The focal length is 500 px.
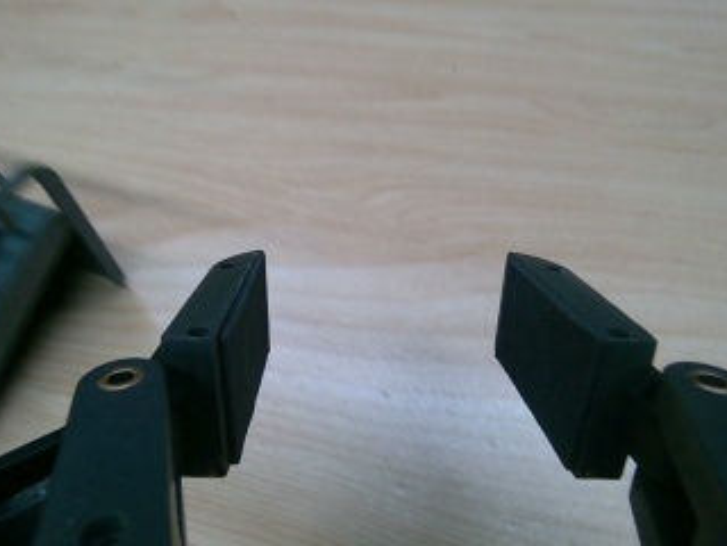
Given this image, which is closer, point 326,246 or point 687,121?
point 326,246

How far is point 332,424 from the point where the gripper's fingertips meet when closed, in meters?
0.050

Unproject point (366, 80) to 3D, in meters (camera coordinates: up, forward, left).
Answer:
(0.096, 0.246, -0.001)

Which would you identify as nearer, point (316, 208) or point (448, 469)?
point (448, 469)

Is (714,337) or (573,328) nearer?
(573,328)

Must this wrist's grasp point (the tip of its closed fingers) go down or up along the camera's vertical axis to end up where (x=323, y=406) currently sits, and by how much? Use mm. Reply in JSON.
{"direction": "down", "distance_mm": 33}

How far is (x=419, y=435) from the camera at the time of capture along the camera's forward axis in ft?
0.461

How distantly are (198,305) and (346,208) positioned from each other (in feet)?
0.393

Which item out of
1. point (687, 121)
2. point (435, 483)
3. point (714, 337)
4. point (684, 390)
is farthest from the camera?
point (687, 121)

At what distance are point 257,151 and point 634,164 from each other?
0.157 metres

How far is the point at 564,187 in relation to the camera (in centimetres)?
19.7

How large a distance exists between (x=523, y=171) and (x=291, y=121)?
10.6cm

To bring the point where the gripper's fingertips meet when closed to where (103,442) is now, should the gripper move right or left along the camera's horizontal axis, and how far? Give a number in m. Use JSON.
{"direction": "left", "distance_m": 0.034}

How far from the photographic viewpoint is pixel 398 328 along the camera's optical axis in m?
0.162

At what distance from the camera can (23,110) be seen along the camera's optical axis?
0.246m

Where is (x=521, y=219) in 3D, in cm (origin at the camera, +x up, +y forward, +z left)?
(2.0, 18.8, -5.9)

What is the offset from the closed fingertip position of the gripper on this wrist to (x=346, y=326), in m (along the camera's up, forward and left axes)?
(-0.011, 0.050, 0.010)

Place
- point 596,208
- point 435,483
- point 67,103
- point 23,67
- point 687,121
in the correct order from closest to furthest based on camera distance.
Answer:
point 435,483, point 596,208, point 687,121, point 67,103, point 23,67

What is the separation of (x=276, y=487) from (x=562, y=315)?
92mm

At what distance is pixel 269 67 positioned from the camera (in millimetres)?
258

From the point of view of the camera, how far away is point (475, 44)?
0.261 metres

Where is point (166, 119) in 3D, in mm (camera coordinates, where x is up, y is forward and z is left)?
(74, 235, 95)

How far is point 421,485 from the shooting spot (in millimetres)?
133

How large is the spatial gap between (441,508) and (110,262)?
131 mm

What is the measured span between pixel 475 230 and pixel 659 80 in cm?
13.2

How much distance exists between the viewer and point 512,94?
0.234m

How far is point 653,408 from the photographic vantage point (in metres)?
0.071
